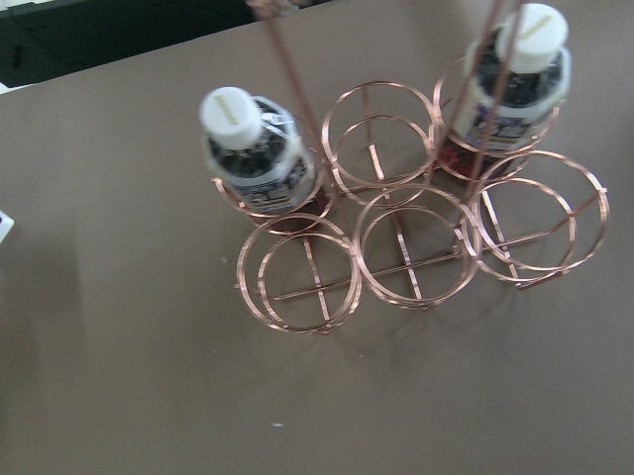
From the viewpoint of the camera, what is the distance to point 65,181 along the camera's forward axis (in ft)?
1.748

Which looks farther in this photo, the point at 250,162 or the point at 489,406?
the point at 489,406

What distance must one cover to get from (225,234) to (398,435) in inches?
10.22

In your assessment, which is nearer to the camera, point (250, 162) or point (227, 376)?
point (250, 162)

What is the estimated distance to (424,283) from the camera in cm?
43.7

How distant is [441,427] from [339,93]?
14.25 inches

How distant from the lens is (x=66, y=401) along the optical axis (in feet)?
1.512

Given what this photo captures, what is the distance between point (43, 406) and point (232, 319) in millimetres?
211

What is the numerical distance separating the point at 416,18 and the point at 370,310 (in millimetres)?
351

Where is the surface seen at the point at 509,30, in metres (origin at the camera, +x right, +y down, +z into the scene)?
(0.112, -0.122, 0.267)

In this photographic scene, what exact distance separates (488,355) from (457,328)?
0.036 m

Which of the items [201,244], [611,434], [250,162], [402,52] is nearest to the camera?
[250,162]

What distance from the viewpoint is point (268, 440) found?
424 mm

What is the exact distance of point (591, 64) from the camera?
0.482 metres

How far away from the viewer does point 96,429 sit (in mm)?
450

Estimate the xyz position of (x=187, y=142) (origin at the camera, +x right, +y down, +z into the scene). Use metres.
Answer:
(-0.149, -0.112, 0.528)

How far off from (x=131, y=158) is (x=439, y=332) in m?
0.387

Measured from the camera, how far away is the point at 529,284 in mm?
421

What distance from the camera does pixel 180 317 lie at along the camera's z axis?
470 mm

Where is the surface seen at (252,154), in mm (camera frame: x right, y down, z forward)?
(-42, -55, 298)

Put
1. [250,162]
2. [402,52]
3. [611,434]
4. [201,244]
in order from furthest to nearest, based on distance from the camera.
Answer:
[402,52]
[201,244]
[611,434]
[250,162]

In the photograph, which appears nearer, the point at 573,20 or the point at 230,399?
the point at 230,399

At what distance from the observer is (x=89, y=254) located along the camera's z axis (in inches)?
19.77
